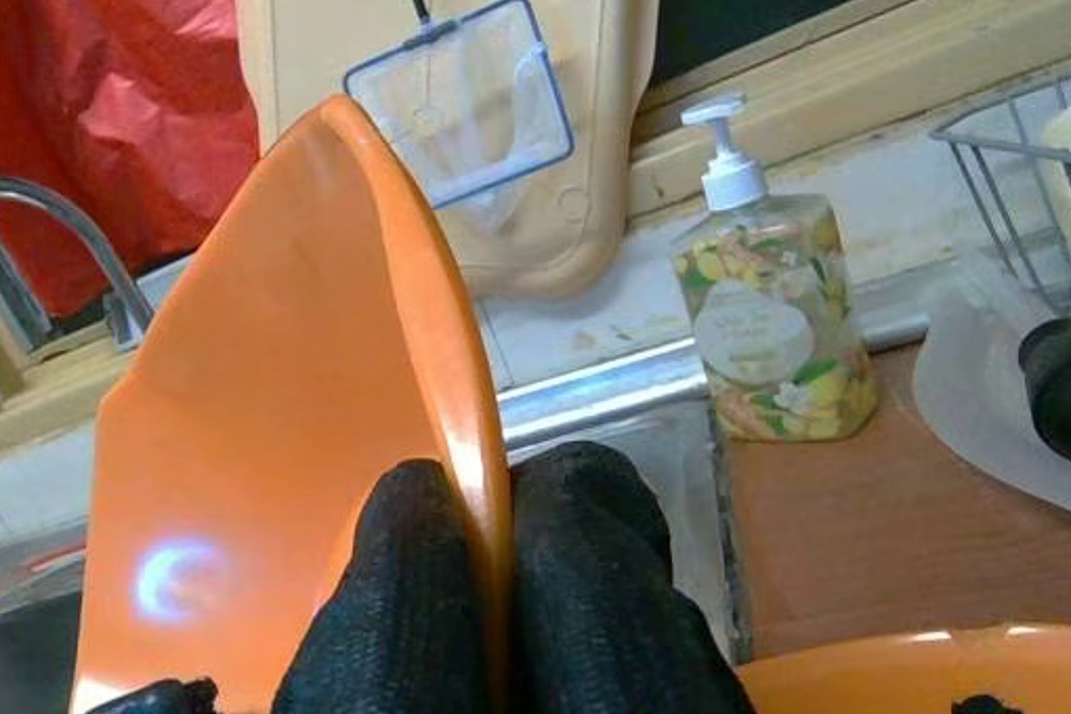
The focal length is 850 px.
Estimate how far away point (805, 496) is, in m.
0.41
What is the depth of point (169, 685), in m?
0.22
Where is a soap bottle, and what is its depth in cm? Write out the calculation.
Location: (761, 269)
Edge pixels: (721, 97), (802, 440)
Apparent size = √((802 − 721)² + (440 − 97)²) = 352 px
Actual size ≈ 18.1 cm
Distance from the camera = focal length × actual size ÷ apparent size = 850 × 18.1 ÷ 352 = 43.7 cm
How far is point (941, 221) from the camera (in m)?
0.51
